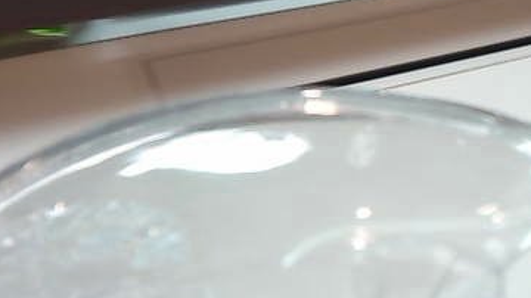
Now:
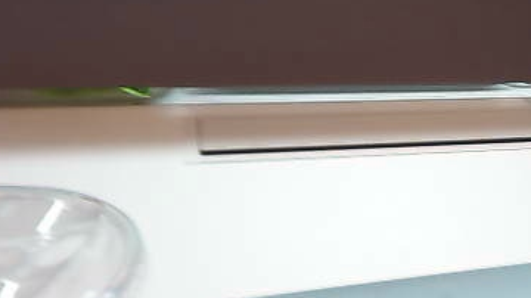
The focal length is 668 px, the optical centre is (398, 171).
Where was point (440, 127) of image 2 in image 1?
[461, 27]
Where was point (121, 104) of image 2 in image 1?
[31, 51]
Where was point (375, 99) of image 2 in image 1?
out of view
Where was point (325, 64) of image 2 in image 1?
out of view
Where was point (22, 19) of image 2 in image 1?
out of view
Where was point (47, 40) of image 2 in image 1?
out of view
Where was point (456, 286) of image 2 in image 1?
out of view
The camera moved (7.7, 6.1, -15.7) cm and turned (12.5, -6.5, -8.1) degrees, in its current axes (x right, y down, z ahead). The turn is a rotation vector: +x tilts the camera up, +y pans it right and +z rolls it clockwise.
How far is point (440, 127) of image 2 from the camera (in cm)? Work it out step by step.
Same point in image 1: (461, 27)
Lens distortion: small
With the camera's turn undone = (461, 27) rotated by (-12.5, 6.5, 8.1) degrees = (546, 189)
Disparity in x = 546 - 440 = 106 px
Pixels from centre = 546 - 398 = 148 px
Depth = (focal length · move right - pixels from centre · move ahead) / disparity = (668 · 7.7 - 148 · (-15.7)) / 106 = (5143.6 - (-2323.6)) / 106 = 7467.2 / 106 = 70.4 cm
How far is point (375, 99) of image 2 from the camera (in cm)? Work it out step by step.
Same point in image 1: out of view, so can't triangulate
Depth by eye ≈ 76.8 cm
